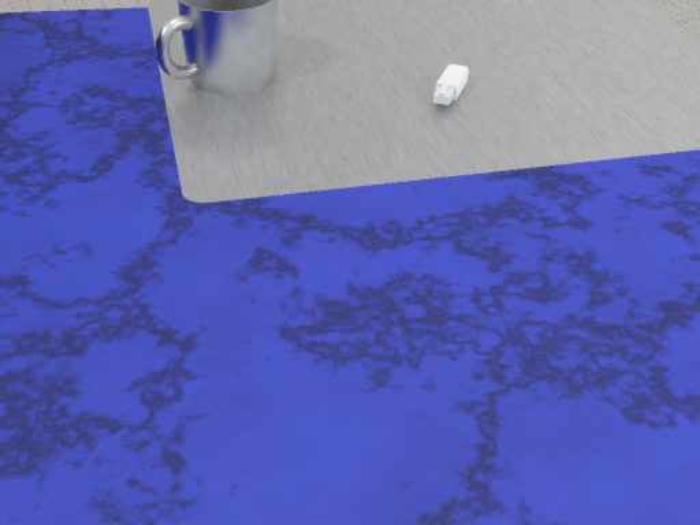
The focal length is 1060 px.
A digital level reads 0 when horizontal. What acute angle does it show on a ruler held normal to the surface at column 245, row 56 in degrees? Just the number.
4
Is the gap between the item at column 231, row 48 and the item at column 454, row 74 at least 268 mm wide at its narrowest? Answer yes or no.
no
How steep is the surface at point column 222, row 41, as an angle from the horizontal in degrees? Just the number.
88
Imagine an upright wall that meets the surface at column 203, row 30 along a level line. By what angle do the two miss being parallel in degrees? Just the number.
2
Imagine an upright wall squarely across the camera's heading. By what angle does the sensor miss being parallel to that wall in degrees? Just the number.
34
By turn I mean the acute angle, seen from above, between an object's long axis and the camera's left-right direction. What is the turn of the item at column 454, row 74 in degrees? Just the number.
71
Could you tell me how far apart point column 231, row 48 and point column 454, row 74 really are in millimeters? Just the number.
165
